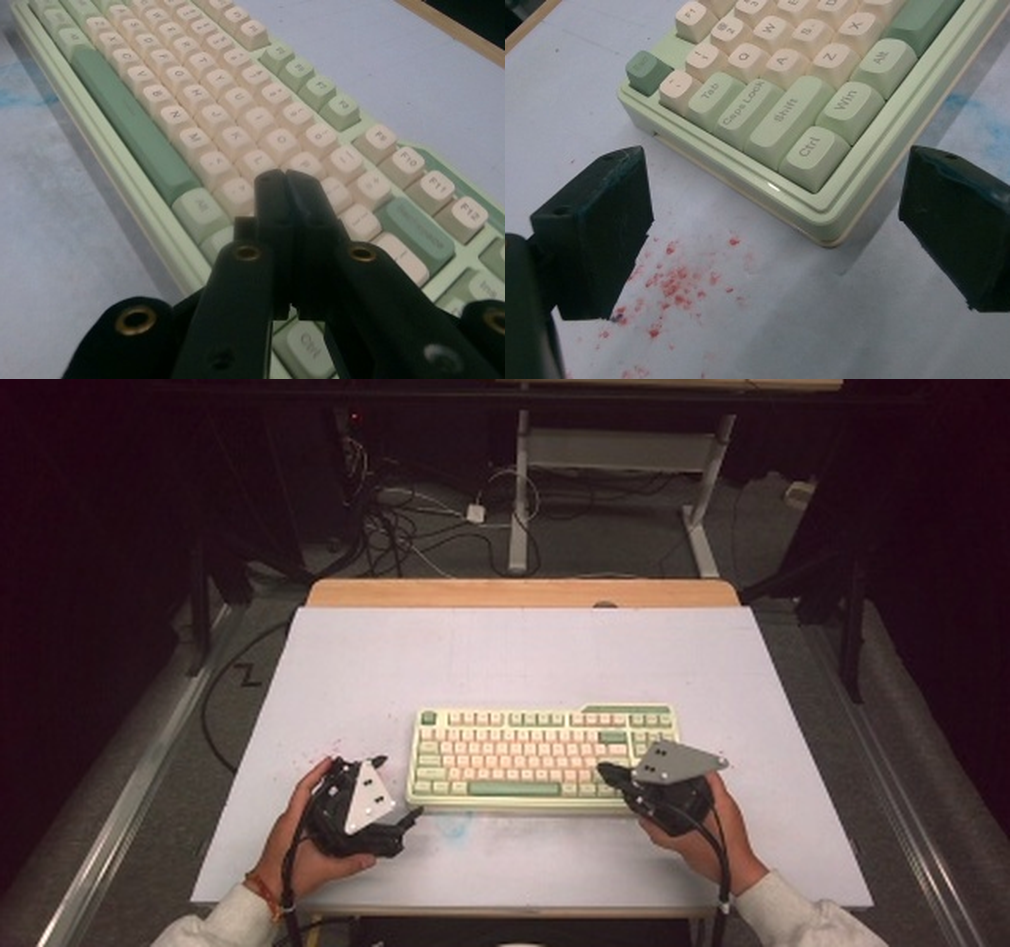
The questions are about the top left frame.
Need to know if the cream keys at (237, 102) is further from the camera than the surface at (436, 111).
no
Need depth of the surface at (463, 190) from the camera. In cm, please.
18.0 centimeters
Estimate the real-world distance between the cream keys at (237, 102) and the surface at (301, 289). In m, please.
0.134 meters
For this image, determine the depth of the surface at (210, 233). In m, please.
0.145 meters
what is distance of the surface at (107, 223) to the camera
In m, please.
0.168 meters
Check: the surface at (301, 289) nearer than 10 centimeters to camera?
yes
